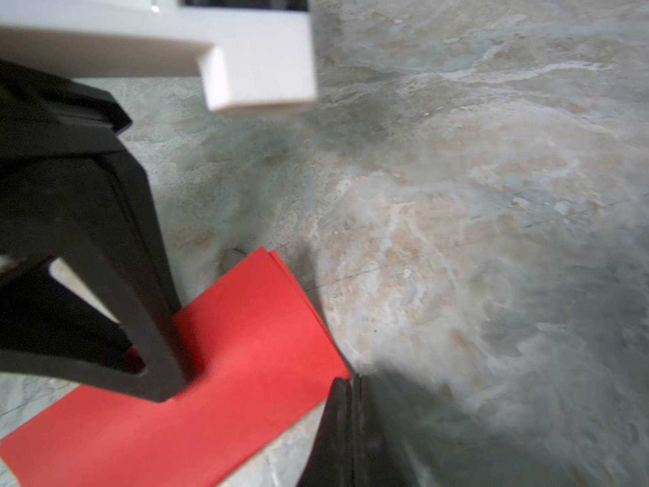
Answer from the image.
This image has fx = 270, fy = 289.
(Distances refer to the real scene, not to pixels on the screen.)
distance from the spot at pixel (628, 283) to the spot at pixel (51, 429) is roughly 22.0 centimeters
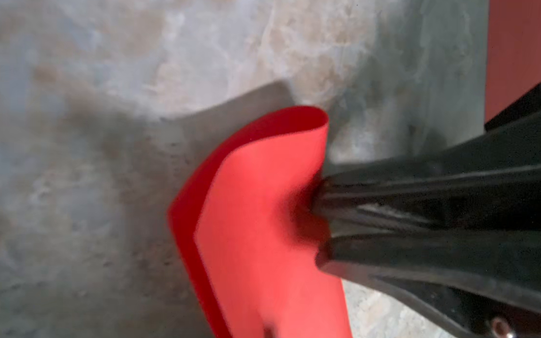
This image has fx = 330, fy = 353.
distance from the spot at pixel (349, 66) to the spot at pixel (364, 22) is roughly 1.5 centimeters
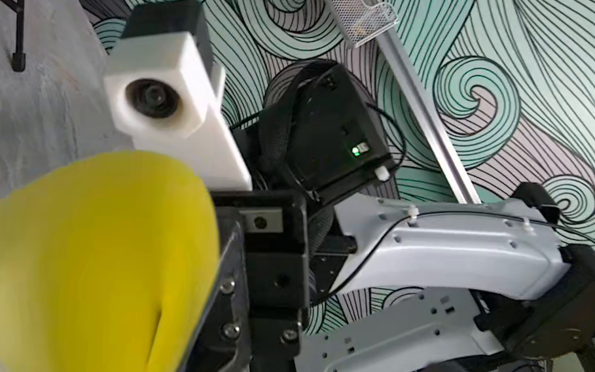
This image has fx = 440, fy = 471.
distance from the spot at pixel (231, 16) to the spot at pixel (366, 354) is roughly 53.6 centimeters
